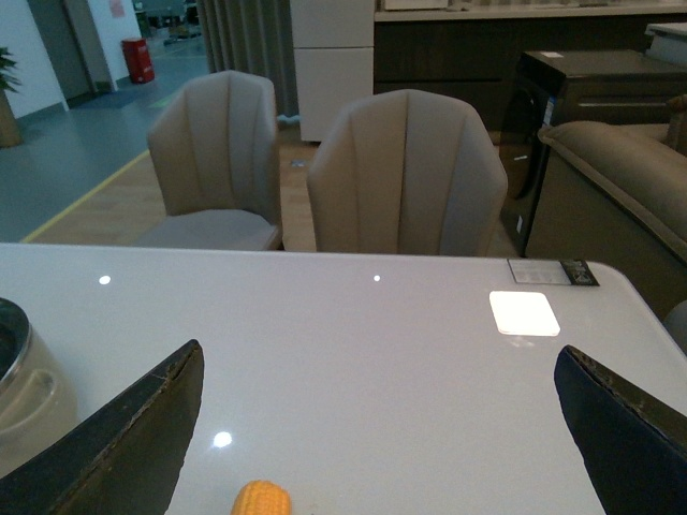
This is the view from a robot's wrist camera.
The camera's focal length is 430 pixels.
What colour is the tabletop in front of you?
The tabletop is white.
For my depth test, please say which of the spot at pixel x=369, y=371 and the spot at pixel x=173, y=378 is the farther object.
the spot at pixel x=369, y=371
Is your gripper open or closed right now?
My gripper is open.
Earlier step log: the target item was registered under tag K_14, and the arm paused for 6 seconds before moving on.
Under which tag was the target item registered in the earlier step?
The target item was registered under tag K_14.
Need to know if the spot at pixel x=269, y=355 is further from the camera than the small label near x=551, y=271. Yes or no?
no
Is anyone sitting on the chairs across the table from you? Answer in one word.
No
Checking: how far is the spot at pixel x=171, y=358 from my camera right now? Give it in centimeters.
9 cm
